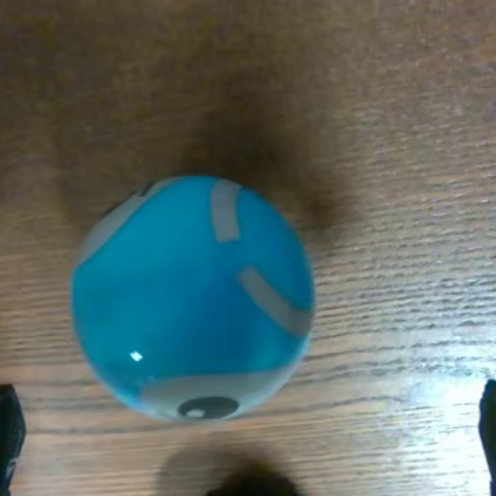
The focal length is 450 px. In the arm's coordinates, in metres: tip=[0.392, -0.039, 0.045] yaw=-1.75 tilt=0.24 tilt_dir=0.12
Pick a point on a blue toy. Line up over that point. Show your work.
Blue toy: pixel (192, 283)
Where the gripper would land: (237, 409)
Error right in the picture ≈ -0.008 m
Error up in the picture ≈ 0.028 m
Picture right, in the arm's axes = (cos(yaw), sin(yaw)) = (cos(-1.75), sin(-1.75)) = (-0.178, -0.984)
Picture up, in the arm's axes = (-sin(yaw), cos(yaw)) = (0.984, -0.178)
Move = error right * picture right + error up * picture up = -0.008 * (-0.178, -0.984) + 0.028 * (0.984, -0.178) = (0.029, 0.003) m
New position = tip + move = (0.392, -0.039) + (0.029, 0.003) = (0.421, -0.036) m
Length of the move = sqrt(0.029^2 + 0.003^2) = 0.029 m
Lined up before the move (within 0.02 m)? 0.029 >= 0.02, so no
